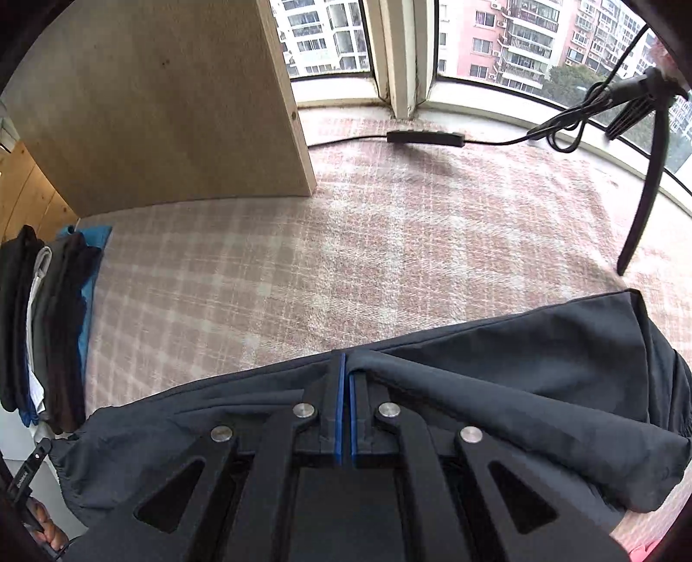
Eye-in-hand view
How far into the scene is the pink plaid blanket at 346,260, counting from the camera? In millimeters, please. A rough figure will do.
roughly 189 mm

Depth of the spot at 204,255 from the viewer? In millimeters, please. A rough figure will do.
roughly 215 mm

Where along the depth axis is the spot at 407,164, counting from the camera? In millimeters, please. A rough figure will do.
roughly 206 mm

Determine the additional camera distance of the inline box at 426,137 over the spot at 456,400. In millimeters, please. A rough figure will do.
roughly 84 mm

Find the depth of the spot at 228,383. In millimeters, please. A rough figure will do.
roughly 153 mm

In this picture, how far from the camera is the wooden panel at 173,108? In millimeters, please. A rough figure will do.
roughly 139 mm

